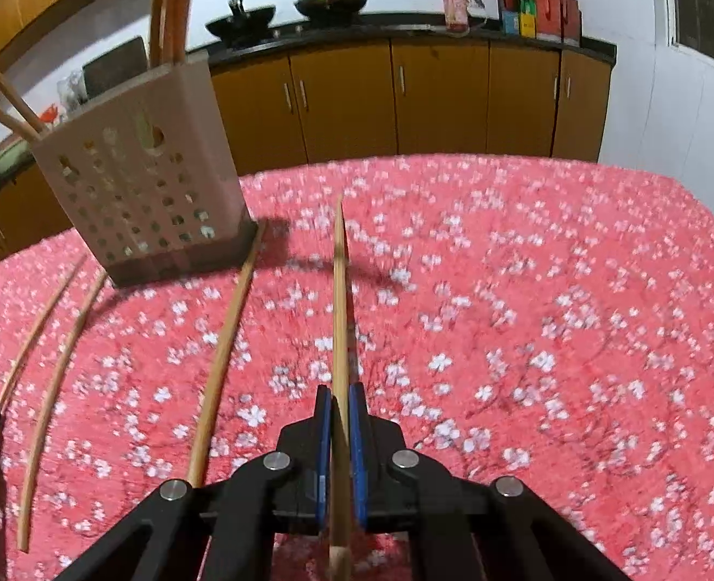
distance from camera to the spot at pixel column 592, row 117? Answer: 47.5 inches
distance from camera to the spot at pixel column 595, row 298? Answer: 6.9 inches
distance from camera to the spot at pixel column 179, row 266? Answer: 8.6 inches
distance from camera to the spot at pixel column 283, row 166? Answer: 51.1 inches
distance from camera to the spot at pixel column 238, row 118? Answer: 44.1 inches
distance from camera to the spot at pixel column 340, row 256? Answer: 8.3 inches
